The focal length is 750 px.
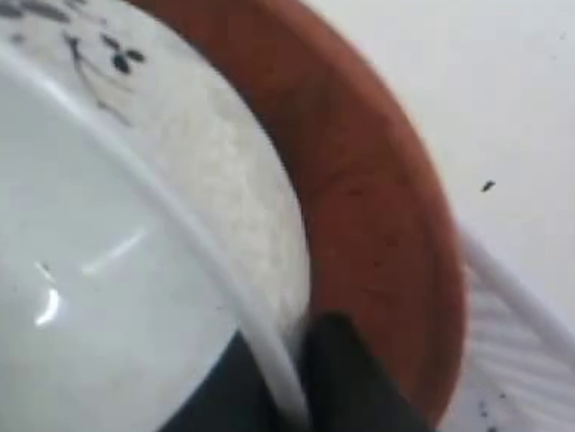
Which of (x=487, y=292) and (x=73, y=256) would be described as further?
(x=487, y=292)

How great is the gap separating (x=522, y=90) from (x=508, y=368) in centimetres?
8.8

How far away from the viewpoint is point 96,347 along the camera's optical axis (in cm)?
16.4

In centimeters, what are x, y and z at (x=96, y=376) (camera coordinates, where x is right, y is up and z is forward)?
(-4.1, -3.5, 16.4)

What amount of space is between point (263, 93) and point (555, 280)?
12.4 centimetres

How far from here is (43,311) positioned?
164mm

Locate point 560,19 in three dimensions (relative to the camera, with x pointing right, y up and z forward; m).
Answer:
(0.087, 0.063, 0.241)

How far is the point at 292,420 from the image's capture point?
9.9 cm

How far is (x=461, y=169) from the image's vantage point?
0.240 metres

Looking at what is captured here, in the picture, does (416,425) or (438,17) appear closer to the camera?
(416,425)

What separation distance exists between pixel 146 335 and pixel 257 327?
0.240 feet

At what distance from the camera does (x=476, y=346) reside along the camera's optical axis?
0.240 meters

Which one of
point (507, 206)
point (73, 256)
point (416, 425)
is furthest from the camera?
point (507, 206)

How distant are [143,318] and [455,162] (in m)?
0.122

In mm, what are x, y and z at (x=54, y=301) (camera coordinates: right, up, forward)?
(-51, -19, 164)

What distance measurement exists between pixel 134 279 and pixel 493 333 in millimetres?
128

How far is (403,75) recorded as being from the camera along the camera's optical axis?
24.1 centimetres

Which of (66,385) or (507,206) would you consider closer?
(66,385)

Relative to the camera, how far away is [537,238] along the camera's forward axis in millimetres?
240

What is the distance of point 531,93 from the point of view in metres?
0.240

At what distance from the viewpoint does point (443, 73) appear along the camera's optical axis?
0.789 feet

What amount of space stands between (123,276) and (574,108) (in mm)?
157

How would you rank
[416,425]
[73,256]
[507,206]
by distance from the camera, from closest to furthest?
[416,425] → [73,256] → [507,206]
